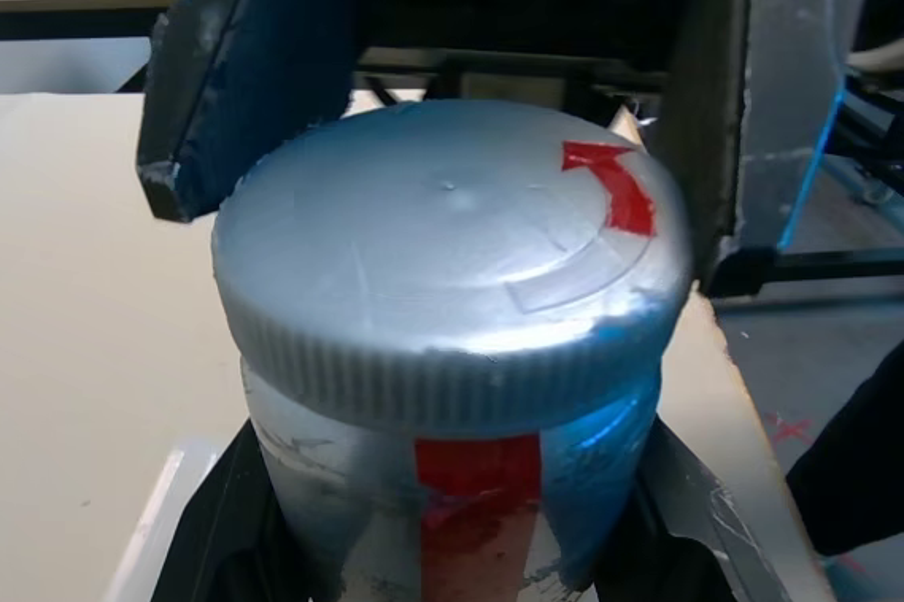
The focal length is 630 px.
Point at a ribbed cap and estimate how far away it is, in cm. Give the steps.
Position in the image: (444, 269)
Edges: (215, 268), (688, 268)
Size in pixels = 688 - 215 = 473 px
Actual size ≈ 5.0 cm
Depth = focal length * actual size / size in pixels = 630 * 5.0 / 473 = 6.7 cm
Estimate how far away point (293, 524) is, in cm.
8.6
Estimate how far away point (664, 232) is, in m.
0.067
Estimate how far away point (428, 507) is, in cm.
7.0
